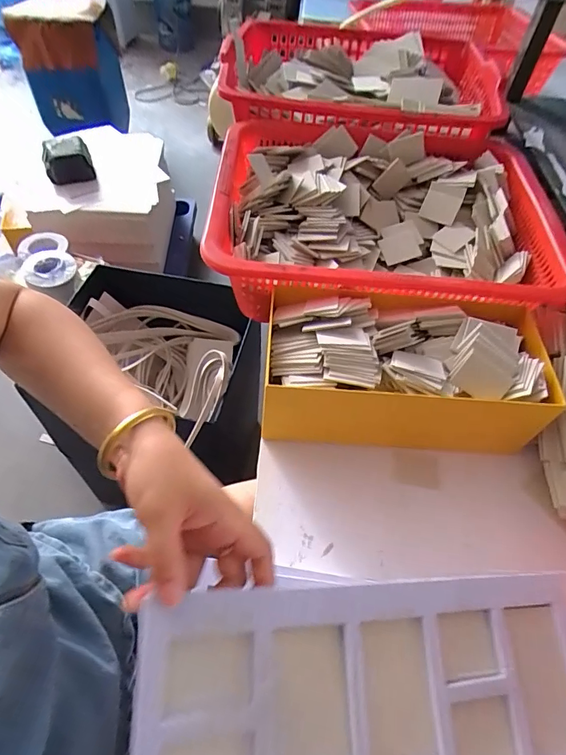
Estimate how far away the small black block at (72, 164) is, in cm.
136.1
